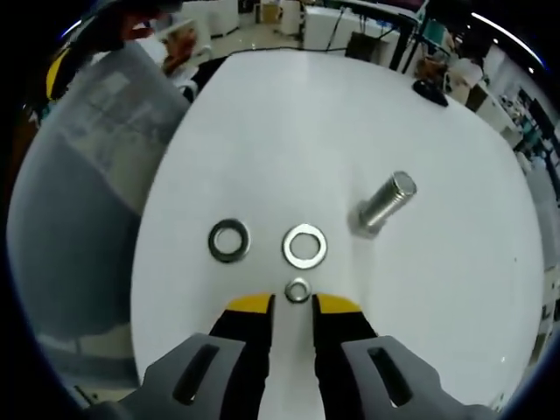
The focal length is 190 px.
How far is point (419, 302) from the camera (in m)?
0.121
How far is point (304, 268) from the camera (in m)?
0.134
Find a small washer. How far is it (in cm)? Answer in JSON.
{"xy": [299, 290], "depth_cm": 12.9}
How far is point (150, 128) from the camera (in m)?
0.192
